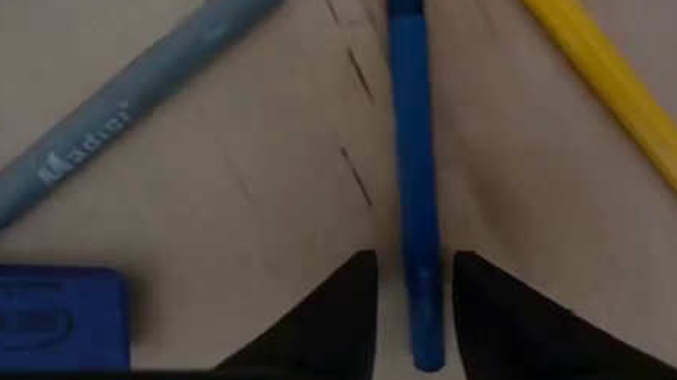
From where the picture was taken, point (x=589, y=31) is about 96 millimetres away.
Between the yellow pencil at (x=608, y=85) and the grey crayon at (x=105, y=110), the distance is 101 millimetres.
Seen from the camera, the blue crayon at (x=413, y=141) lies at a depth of 100 millimetres.
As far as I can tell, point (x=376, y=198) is 108 millimetres from the camera.
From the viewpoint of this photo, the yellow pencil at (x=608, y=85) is 98 millimetres away.
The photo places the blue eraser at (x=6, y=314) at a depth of 106 millimetres.
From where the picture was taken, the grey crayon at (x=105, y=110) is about 101 millimetres away.
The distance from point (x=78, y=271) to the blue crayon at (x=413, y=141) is 75 millimetres.
